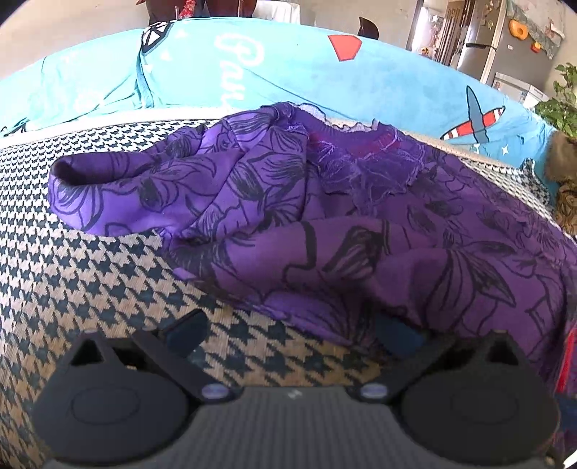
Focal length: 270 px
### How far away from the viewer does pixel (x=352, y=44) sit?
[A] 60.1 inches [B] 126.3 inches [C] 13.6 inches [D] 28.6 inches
C

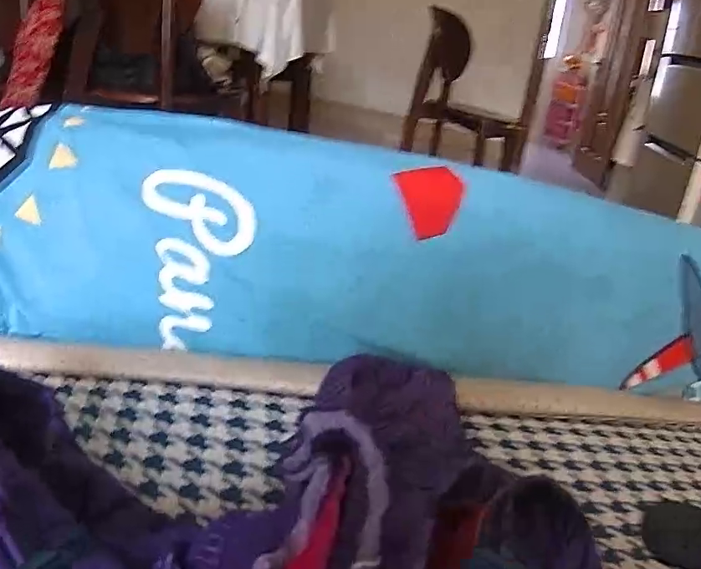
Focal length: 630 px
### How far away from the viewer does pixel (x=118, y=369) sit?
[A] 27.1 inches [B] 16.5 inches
B

